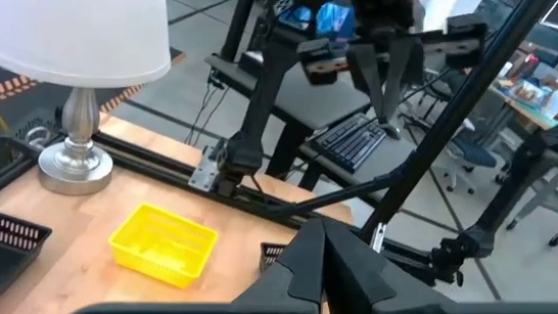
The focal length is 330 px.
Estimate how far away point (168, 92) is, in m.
2.797
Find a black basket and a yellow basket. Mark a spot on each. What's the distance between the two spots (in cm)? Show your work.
Black basket: at (3, 239), depth ≈ 49.2 cm
Yellow basket: at (161, 244), depth ≈ 61.2 cm
Gap across the image ≈ 19.6 cm
Depth gap = 61.2 - 49.2 = 12.0 cm
Straight-line distance = √(gap across the image² + depth gap²) = √(19.6² + 12.0²) = 23.0 cm
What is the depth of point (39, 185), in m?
0.606
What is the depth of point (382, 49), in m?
0.316
